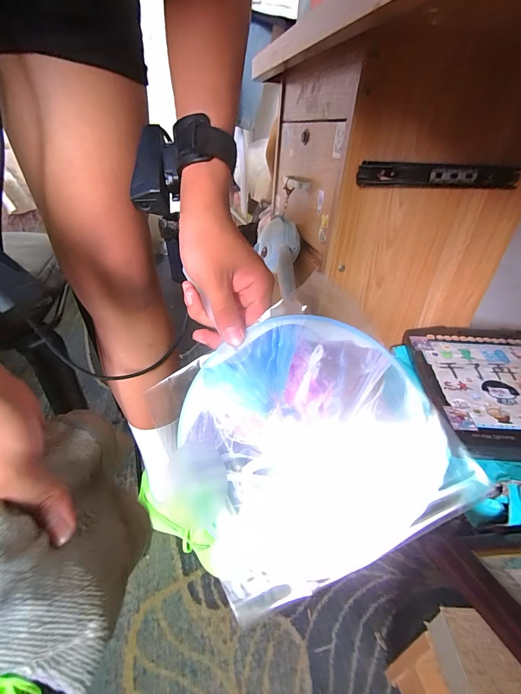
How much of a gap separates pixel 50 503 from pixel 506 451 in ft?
1.498

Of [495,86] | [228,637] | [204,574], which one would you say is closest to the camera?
[495,86]

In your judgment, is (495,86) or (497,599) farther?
(495,86)

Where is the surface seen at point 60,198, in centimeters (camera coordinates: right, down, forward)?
(-19.1, -14.2, 30.7)

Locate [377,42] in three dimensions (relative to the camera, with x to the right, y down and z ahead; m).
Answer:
(0.125, -0.324, 0.341)

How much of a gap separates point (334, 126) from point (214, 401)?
1.329ft

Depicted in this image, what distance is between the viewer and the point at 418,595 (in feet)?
1.678

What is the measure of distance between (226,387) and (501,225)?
0.530 m

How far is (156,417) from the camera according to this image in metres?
0.469

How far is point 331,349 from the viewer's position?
0.760 ft

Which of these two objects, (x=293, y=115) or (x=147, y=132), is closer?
(x=147, y=132)

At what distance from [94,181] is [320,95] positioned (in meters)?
0.356

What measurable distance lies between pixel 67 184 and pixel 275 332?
244 mm

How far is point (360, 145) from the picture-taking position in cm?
39.6

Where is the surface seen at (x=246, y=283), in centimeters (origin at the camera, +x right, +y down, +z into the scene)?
(-1.1, -5.0, 25.0)

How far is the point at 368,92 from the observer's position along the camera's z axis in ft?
1.213

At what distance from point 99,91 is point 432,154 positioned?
39.4 cm

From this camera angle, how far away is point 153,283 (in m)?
0.382

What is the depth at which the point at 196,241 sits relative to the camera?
0.769 ft

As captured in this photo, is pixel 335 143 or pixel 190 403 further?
pixel 335 143

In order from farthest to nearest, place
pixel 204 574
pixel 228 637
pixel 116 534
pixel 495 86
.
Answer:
pixel 204 574 → pixel 228 637 → pixel 495 86 → pixel 116 534

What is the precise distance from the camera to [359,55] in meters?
0.352

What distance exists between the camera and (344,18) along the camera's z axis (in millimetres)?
280
